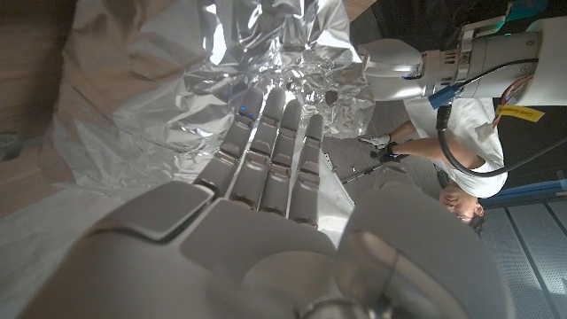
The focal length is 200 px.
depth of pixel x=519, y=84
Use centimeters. 18.7
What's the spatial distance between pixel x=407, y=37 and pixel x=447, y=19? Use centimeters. 12.9
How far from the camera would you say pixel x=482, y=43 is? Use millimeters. 195
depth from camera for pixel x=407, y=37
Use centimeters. 78.8
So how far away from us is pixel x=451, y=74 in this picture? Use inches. 8.2
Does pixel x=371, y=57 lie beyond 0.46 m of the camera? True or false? false
